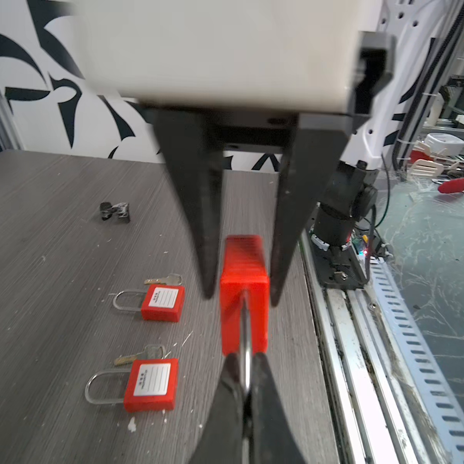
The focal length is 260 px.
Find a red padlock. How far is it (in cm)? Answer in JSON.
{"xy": [242, 281], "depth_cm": 10.4}
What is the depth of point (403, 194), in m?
0.608
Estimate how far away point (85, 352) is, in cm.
28.7
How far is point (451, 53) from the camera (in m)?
0.547
